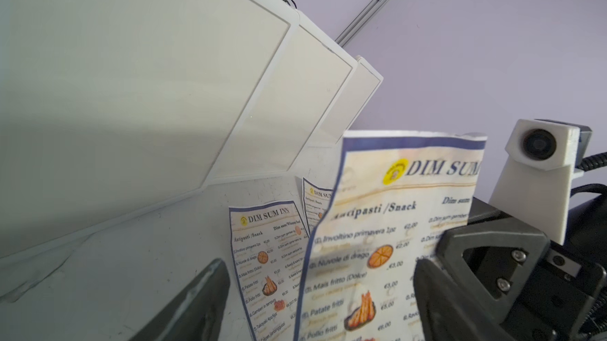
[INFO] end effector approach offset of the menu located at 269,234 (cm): 16.9
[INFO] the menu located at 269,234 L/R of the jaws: left
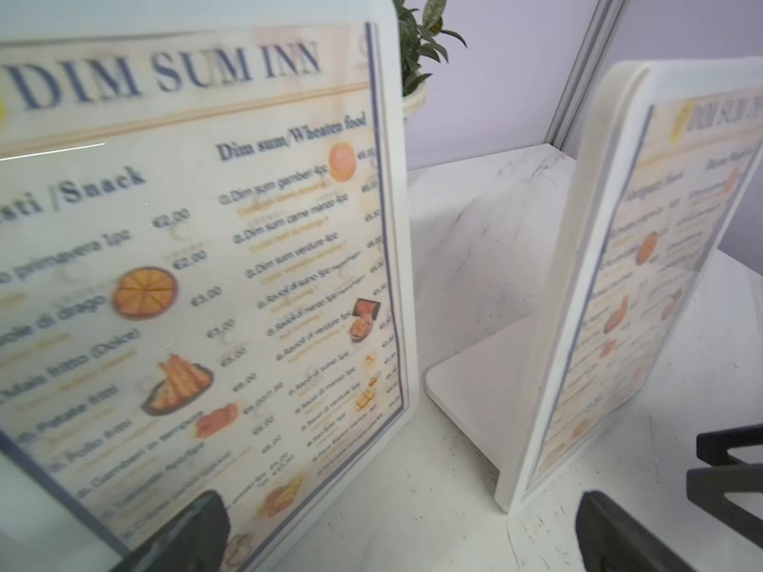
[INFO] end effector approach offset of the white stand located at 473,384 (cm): 16.3
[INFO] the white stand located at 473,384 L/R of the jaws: right
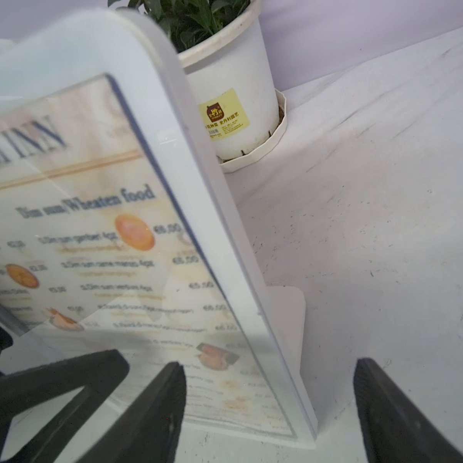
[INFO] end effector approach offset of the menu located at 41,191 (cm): 2.5
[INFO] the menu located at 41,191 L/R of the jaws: left
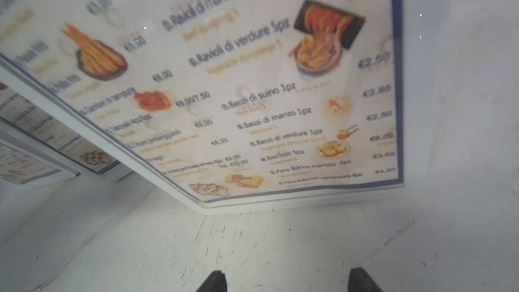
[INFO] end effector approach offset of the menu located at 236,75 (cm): 2.7
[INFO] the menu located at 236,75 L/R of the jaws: left
